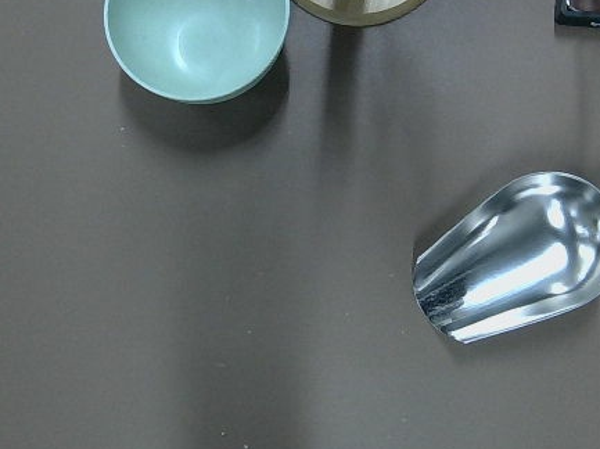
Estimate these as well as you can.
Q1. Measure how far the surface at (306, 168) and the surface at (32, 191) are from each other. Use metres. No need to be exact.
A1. 0.22 metres

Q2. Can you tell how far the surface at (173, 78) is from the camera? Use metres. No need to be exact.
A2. 0.50 metres

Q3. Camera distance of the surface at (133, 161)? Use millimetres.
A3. 507 millimetres

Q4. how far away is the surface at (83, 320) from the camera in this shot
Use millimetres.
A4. 493 millimetres

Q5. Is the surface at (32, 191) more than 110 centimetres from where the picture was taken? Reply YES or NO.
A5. NO

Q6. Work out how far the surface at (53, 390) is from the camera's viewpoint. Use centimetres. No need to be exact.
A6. 49 centimetres

